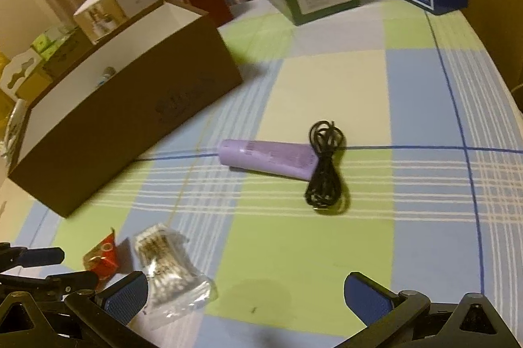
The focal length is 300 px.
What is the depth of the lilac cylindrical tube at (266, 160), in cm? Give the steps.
Actual span ≈ 3.2 cm
Opposite edges: (264, 172), (270, 141)
Span in the image = √((270 - 264)² + (172 - 141)²) = 32 px
Depth = focal length · actual span / span in the image = 300 · 3.2 / 32 = 30.0 cm
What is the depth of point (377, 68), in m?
0.323
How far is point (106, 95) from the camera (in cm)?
32.3
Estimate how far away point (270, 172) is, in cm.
29.5
